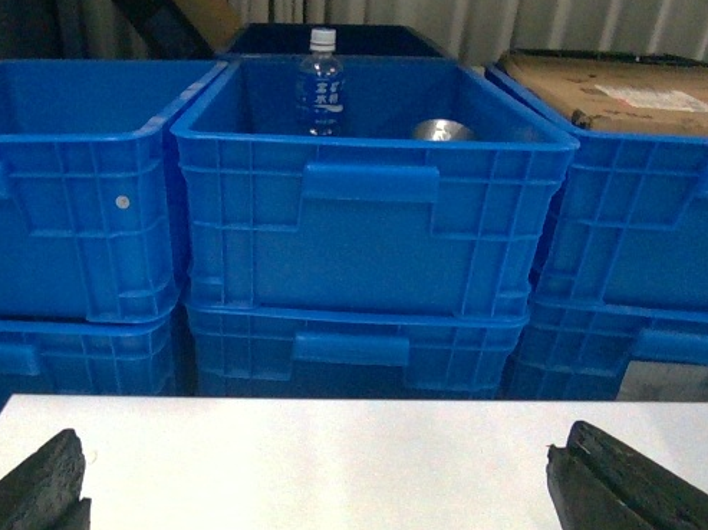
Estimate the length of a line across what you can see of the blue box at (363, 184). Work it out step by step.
True size ~ 29.1 cm
Endpoints: (185, 177), (554, 192)
Size in the image = sqrt((554 - 185)**2 + (192 - 177)**2) = 369 px
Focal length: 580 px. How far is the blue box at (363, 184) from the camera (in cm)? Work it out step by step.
Distance = focal length * true size / size in the image = 580 * 29.1 / 369 = 45.7 cm
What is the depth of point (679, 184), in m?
0.473
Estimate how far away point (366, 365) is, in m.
0.540
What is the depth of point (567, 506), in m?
0.107
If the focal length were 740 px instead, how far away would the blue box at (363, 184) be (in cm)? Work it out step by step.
Distance = focal length * true size / size in the image = 740 * 29.1 / 369 = 58.4 cm
